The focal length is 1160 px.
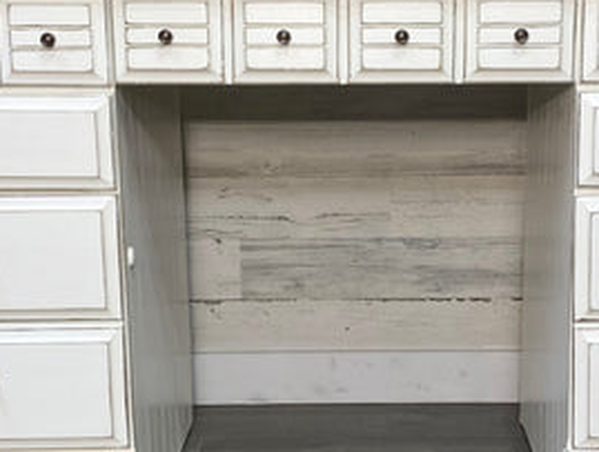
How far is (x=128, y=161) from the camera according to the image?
1.89 m

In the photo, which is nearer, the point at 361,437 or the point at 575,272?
the point at 575,272

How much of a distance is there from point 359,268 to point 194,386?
449 mm

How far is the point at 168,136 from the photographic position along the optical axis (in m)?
2.25

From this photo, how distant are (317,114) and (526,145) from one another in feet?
1.45

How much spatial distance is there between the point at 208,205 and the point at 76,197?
69 centimetres

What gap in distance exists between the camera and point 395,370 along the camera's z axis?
2.54 m

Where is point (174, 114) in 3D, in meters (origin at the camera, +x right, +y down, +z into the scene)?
(-0.25, -0.22, 2.32)

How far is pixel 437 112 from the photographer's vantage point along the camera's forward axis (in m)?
2.41

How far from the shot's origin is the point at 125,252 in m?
1.87

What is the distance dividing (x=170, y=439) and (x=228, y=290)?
15.6 inches

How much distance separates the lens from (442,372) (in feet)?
8.33

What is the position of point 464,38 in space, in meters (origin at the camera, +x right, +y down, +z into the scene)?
(0.25, -0.29, 1.75)

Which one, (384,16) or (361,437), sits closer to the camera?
(384,16)

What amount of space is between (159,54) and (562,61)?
0.62 meters

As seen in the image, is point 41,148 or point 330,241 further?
point 330,241

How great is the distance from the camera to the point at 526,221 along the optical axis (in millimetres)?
2368

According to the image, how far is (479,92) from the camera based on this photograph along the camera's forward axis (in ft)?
7.84

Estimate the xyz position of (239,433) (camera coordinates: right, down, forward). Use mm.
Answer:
(-124, 432, 2454)

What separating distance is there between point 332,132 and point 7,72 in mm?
831

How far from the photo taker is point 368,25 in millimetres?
1751
